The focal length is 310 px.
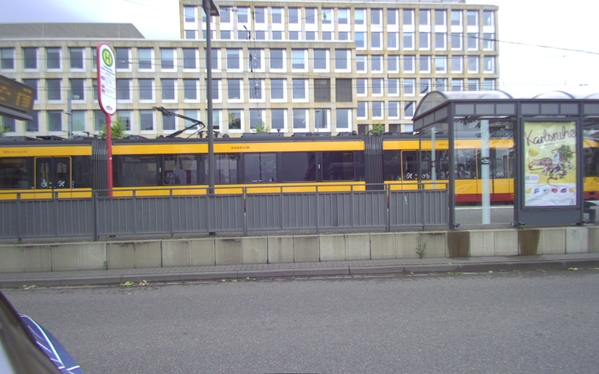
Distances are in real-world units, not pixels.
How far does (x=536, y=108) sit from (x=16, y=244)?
34.3 feet

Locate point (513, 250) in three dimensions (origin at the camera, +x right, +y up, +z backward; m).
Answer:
(4.30, -1.23, -6.13)

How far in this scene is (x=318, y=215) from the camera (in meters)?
6.06

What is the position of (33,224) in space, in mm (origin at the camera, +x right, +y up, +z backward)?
(-4902, -707, -5832)

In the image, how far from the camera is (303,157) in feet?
45.9

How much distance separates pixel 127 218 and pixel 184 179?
8.53m

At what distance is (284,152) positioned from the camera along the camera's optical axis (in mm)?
13947

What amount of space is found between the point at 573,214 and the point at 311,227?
5385mm

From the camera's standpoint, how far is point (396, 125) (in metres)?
51.5

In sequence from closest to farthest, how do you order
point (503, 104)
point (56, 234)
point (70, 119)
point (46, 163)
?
point (56, 234)
point (503, 104)
point (46, 163)
point (70, 119)

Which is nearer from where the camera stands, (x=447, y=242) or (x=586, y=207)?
(x=447, y=242)

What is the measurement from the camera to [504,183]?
47.1ft

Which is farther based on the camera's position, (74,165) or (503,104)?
(74,165)

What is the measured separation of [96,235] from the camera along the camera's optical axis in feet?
19.2

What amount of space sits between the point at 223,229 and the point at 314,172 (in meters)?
8.43

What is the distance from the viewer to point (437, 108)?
22.4ft

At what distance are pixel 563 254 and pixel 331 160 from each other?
9.02 meters

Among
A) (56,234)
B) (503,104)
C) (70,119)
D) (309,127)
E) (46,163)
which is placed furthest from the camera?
(309,127)

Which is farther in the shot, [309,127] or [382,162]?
[309,127]

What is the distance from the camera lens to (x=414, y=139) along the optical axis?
1430 centimetres

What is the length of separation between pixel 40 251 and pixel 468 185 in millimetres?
15313

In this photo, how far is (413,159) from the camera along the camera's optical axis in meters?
16.5

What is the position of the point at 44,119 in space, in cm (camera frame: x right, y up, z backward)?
(-3023, 782, -3760)
